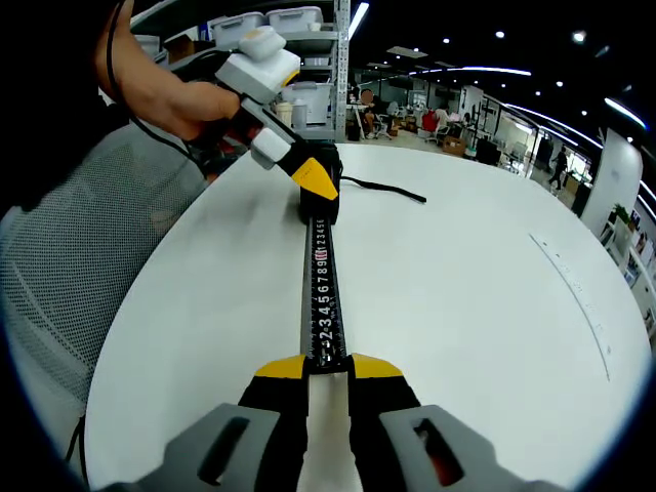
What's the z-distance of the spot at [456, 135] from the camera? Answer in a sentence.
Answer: From the look of it, the spot at [456, 135] is 361.0 centimetres from the camera.
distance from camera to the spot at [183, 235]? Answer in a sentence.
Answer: The spot at [183, 235] has a depth from the camera of 23.3 centimetres.
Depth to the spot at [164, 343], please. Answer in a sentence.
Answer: Looking through the camera, the spot at [164, 343] is about 12.4 centimetres away.
